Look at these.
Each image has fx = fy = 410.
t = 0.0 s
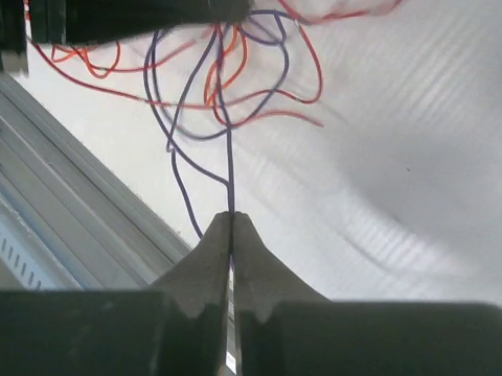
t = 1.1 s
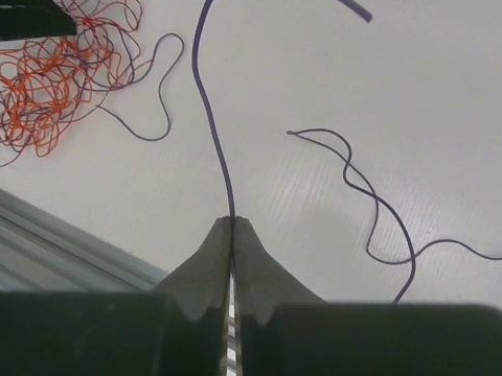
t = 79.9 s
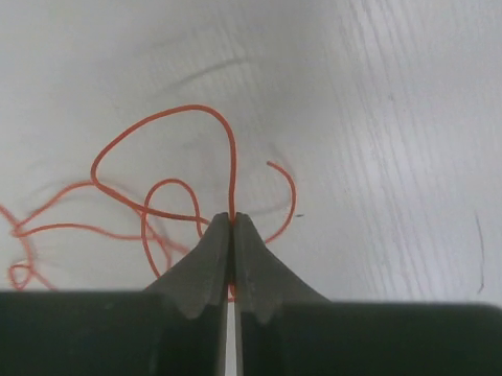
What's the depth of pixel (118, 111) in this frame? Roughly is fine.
Roughly 0.22 m.
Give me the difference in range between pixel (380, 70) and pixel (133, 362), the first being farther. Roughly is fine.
Roughly 0.16 m.
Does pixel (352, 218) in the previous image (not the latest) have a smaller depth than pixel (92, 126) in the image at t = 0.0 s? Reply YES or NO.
NO.
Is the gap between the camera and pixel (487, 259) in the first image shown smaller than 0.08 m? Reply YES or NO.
NO.
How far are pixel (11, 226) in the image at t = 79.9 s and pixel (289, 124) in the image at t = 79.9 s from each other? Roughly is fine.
Roughly 0.19 m.
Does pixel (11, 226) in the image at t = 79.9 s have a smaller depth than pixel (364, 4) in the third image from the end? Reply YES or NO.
NO.
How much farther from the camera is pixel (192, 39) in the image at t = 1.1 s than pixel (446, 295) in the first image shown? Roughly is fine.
0.23 m.
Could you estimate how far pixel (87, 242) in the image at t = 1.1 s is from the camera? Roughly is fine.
Roughly 0.44 m.
